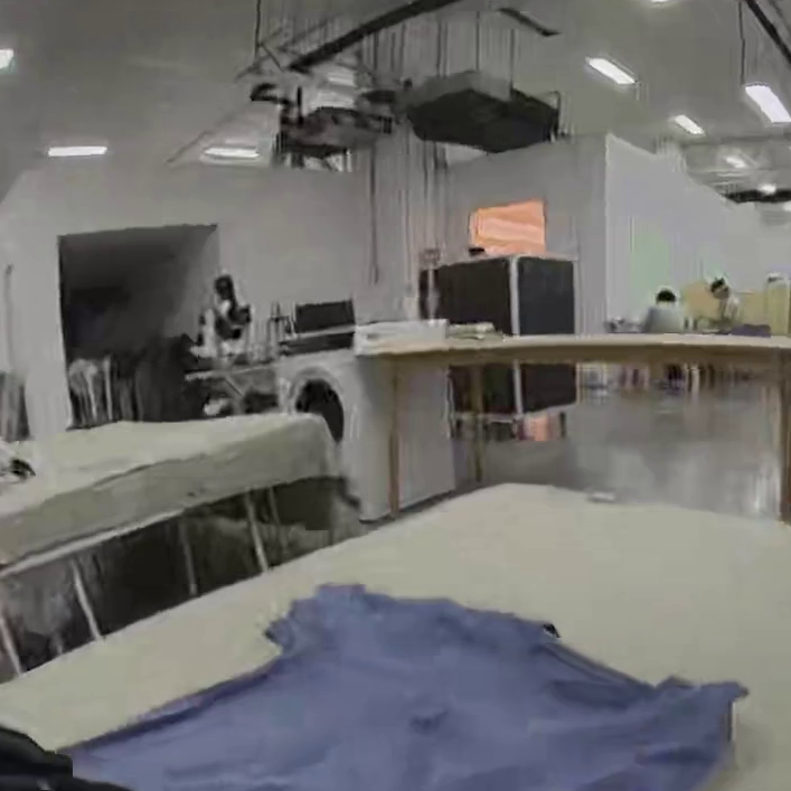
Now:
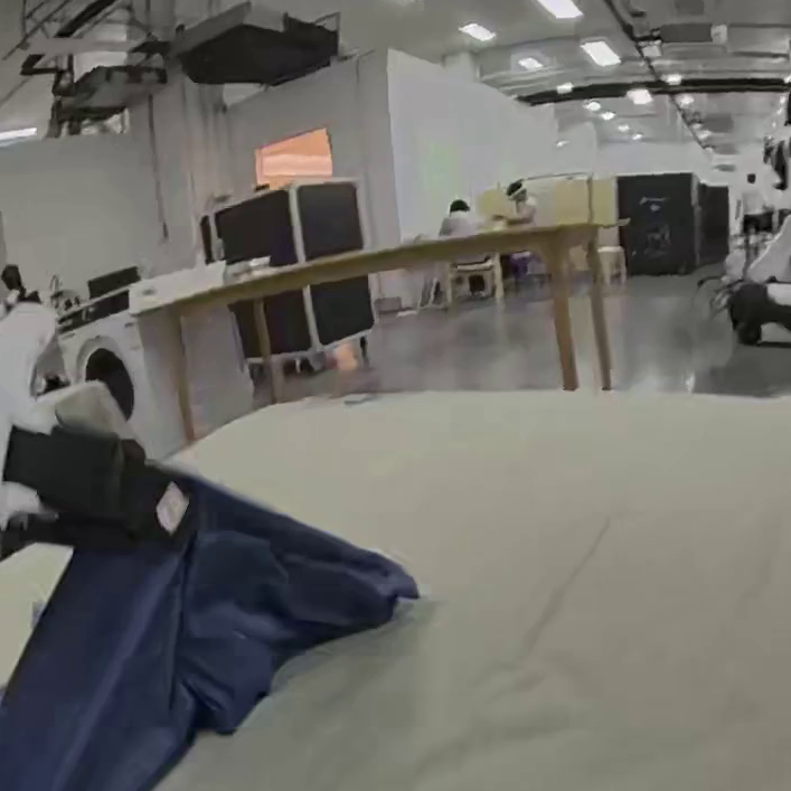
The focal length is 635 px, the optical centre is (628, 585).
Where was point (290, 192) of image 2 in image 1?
[510, 263]
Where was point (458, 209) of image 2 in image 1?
[664, 299]
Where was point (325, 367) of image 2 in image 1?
[525, 434]
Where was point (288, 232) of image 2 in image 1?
[505, 301]
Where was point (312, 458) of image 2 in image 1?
[572, 560]
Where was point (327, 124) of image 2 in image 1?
[543, 198]
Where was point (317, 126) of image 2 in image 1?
[533, 198]
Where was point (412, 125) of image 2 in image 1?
[624, 210]
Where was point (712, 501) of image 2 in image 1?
out of view
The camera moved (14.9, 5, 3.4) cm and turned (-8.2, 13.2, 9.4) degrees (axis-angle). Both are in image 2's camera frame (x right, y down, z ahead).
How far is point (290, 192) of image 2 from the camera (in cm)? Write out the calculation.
In image 1: (510, 263)
Lens distortion: too large to triangulate
Estimated depth: about 307.9 cm
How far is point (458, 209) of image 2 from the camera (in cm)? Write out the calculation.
In image 1: (664, 299)
Lens distortion: too large to triangulate
Estimated depth: about 564.0 cm
